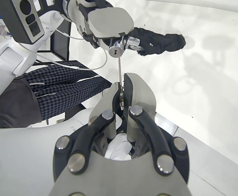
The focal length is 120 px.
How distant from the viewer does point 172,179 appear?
56mm

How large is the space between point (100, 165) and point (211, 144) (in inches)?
19.17

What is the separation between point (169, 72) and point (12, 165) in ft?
1.657

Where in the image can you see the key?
(119, 70)

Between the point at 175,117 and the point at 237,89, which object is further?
the point at 175,117

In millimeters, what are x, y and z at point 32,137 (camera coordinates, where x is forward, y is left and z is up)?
(355, 250, -115)

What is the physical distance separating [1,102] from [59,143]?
79.6 cm

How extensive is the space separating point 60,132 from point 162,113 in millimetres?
378

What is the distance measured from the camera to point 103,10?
0.459 ft

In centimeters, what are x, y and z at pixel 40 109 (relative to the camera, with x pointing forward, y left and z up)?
(72.7, 47.2, -7.0)

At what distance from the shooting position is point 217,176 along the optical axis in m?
1.017

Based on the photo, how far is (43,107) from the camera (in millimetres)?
739

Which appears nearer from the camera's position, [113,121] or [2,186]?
[113,121]

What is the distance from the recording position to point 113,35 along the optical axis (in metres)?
0.134

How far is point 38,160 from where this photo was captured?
0.318m

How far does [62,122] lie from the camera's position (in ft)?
1.527

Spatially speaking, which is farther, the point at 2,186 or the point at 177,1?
the point at 177,1

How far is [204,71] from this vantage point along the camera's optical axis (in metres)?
0.342
